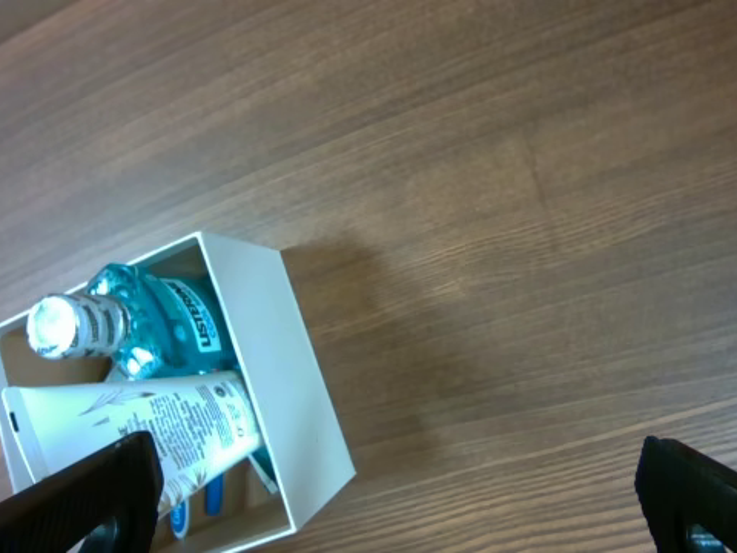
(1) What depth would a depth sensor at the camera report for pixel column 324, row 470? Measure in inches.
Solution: 13.1
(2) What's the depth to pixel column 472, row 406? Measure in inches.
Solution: 14.0
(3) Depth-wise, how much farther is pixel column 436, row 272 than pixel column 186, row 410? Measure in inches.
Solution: 4.2
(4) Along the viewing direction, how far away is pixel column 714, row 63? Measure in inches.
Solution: 12.7
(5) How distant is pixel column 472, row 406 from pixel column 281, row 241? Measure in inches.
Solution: 7.7
